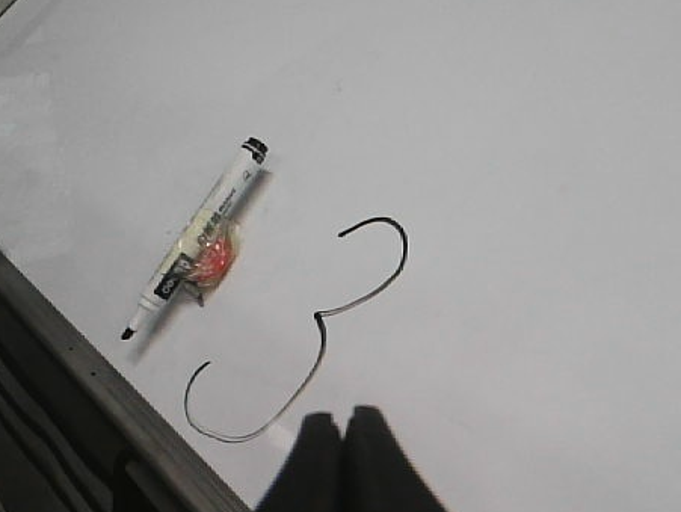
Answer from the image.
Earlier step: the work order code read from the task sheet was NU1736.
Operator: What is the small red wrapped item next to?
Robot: It is right next to the white marker, touching or partly overlapping its side.
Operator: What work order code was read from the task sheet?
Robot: The work order code was NU1736.
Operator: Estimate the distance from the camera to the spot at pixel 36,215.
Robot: About 56.2cm
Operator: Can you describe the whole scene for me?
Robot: A white surface has a curvy black line drawn on it, with a pen and a small shiny red item in clear wrapping lying nearby. Dark gripper fingers show at the bottom edge, and a dark grey frame edge runs across the lower left corner.
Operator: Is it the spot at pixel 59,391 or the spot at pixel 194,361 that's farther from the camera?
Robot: The spot at pixel 59,391
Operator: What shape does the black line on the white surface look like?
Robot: A tilted number 3
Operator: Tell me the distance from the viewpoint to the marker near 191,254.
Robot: About 41.9cm
